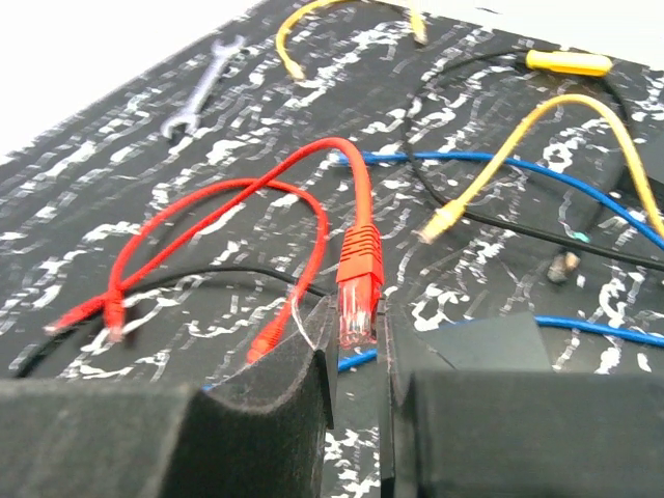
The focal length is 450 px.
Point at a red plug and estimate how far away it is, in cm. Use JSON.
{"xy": [361, 270], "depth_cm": 14.2}
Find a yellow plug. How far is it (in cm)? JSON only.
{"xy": [590, 64], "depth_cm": 45.9}
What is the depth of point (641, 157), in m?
0.361
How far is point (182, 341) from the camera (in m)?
0.350
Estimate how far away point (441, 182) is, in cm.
41.3
